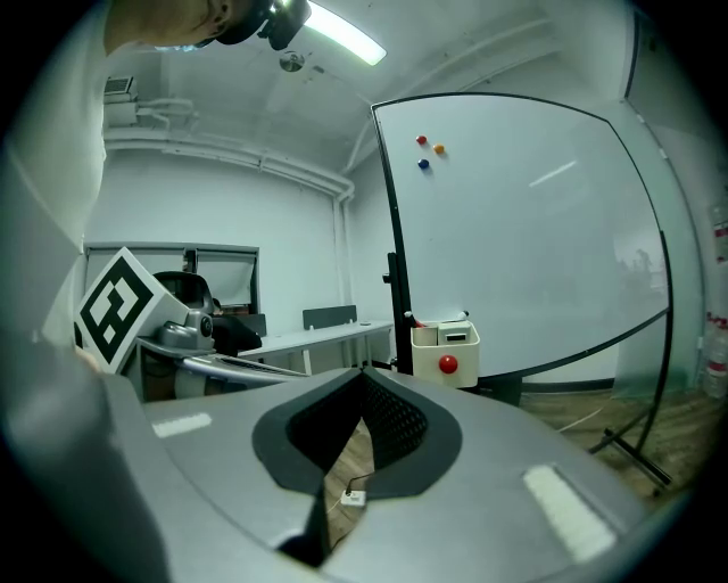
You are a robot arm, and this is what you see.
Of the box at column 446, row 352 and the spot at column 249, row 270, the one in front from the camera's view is the box at column 446, row 352.
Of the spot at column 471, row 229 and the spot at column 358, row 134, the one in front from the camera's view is the spot at column 471, row 229.
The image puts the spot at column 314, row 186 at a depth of 2.15 m.
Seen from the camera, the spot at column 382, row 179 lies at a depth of 2.17 m.
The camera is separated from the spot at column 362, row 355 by 2.39 m.
